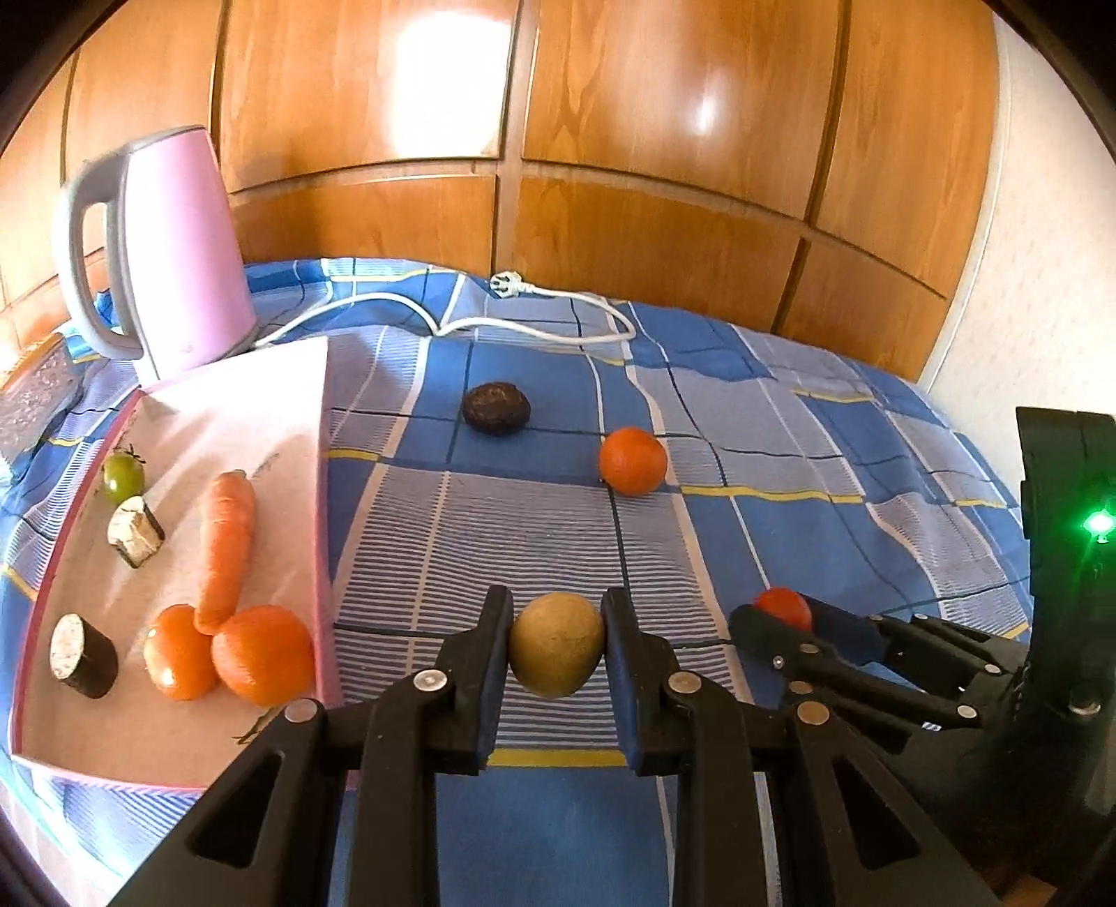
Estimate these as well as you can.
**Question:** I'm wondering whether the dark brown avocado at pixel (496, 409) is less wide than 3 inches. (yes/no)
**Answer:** yes

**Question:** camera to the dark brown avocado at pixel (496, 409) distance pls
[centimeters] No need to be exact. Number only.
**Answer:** 26

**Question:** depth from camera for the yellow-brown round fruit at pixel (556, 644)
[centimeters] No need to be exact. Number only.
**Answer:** 10

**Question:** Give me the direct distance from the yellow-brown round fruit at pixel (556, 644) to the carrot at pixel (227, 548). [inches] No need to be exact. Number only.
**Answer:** 6

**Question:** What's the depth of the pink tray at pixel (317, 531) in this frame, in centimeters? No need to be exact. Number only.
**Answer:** 15

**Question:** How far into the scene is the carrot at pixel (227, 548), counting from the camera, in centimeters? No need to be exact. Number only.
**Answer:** 14

